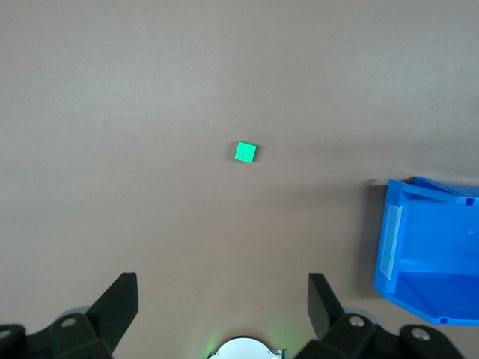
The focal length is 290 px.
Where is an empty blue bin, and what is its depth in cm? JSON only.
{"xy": [430, 255], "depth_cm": 62.8}
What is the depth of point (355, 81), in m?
0.562
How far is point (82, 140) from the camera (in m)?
0.609
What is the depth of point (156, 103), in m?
0.586
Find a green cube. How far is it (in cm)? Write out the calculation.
Pixel: (246, 152)
Edge pixels: (243, 161), (248, 142)
Apparent size = sqrt((248 - 243)^2 + (161 - 142)^2) = 20 px
Actual size: about 3.7 cm
Depth = focal length * actual size / apparent size = 290 * 3.7 / 20 = 53.6 cm
